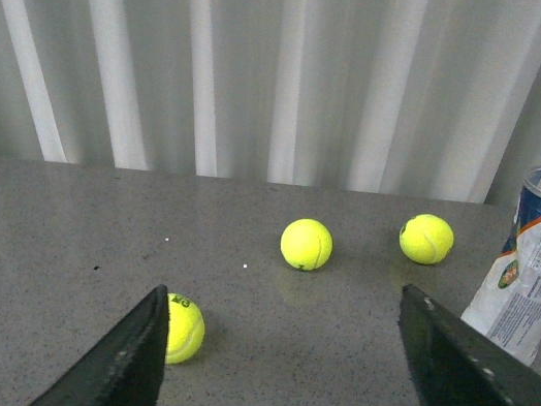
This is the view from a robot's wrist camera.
Is the can less than 0.5 m away from the gripper tips or not? Yes or no?

Yes.

